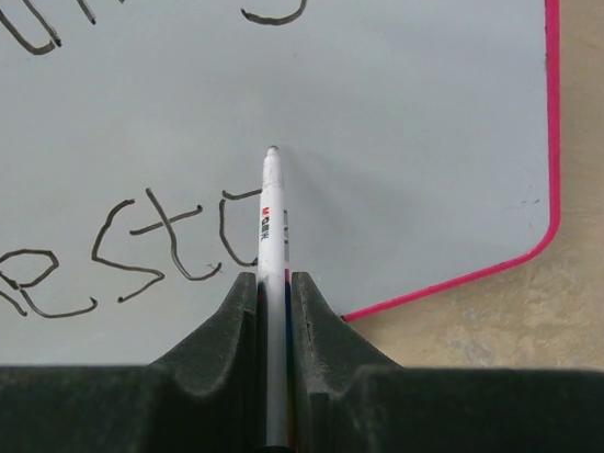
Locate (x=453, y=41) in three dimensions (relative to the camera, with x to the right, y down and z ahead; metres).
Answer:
(0.055, -0.067, 0.175)

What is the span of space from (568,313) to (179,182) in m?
0.241

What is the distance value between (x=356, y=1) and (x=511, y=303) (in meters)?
0.212

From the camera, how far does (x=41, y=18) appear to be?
0.525 feet

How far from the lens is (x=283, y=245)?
0.153 meters

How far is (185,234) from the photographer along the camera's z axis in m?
0.221

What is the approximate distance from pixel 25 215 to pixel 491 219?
0.215 metres

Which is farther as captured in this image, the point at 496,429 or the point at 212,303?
the point at 212,303

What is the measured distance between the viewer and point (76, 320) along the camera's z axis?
0.819ft

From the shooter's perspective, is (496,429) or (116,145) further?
(116,145)

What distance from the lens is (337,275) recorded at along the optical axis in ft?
0.801

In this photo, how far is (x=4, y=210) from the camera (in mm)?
206

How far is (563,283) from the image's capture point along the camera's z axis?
29.5 cm

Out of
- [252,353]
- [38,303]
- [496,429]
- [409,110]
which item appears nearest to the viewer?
[496,429]

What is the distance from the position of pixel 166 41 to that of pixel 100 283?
0.128m

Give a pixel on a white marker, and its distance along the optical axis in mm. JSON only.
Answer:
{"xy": [272, 225], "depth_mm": 158}

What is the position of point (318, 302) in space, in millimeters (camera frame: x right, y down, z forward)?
(4, 18, 114)

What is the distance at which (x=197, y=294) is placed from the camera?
0.245 meters
